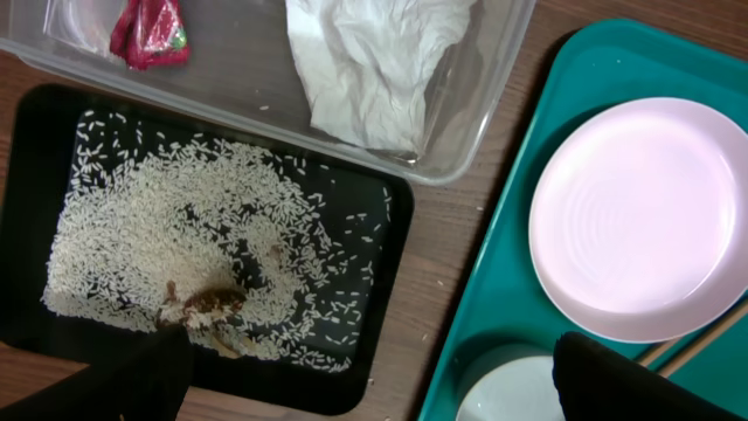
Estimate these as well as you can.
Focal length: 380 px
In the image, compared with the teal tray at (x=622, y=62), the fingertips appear lower.
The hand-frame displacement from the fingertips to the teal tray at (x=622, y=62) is 0.191m right, 0.048m up and 0.242m forward.
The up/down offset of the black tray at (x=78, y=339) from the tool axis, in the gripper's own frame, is 0.154m down.
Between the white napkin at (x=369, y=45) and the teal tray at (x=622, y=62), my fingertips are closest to the white napkin.
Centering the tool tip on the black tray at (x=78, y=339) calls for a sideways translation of 0.239m left.
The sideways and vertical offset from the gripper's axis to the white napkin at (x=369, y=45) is 0.003m left and 0.061m up.
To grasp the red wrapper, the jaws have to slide left.
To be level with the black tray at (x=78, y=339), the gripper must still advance 0.156m.
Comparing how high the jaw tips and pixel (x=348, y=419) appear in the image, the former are higher.
